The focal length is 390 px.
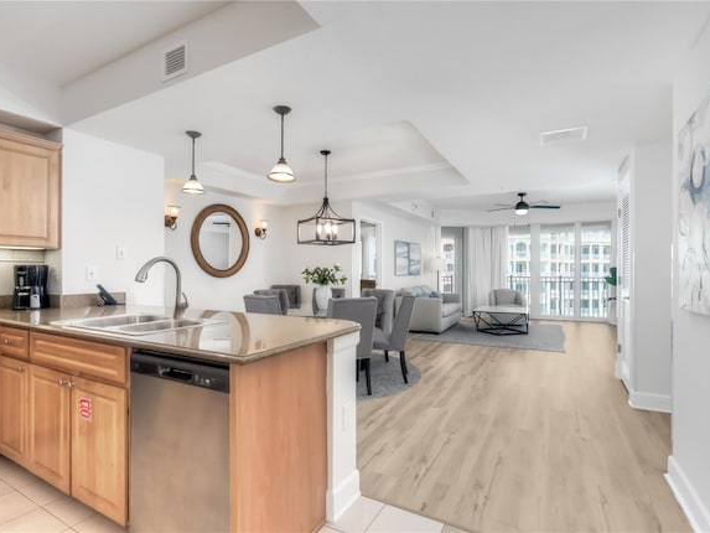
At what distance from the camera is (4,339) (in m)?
2.27

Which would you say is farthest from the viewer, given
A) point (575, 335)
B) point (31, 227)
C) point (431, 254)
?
point (431, 254)

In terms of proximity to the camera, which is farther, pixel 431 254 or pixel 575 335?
pixel 431 254

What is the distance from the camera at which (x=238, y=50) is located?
6.64 feet

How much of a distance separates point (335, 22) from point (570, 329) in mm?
7719

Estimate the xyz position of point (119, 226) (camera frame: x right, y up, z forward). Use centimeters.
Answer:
(-199, 34, 327)

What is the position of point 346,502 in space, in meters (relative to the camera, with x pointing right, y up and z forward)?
(-0.04, -1.17, 1.95)

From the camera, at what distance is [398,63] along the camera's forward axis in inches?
84.3

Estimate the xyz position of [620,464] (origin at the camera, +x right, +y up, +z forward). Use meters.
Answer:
(1.61, -1.20, 2.45)

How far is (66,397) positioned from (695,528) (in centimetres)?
299

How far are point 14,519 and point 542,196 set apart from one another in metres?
8.14

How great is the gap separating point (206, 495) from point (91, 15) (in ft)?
8.17

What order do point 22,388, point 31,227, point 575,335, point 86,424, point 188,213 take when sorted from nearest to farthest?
1. point 86,424
2. point 22,388
3. point 31,227
4. point 188,213
5. point 575,335

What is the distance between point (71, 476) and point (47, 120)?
2480 millimetres

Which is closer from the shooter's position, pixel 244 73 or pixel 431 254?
pixel 244 73

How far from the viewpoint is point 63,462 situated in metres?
1.88

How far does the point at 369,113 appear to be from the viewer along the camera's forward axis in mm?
2782

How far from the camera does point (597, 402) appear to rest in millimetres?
3573

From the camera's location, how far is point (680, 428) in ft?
7.01

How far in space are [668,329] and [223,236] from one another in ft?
16.5

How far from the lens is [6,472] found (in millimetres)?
2233

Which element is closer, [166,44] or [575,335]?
[166,44]

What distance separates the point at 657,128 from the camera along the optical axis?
3128 millimetres
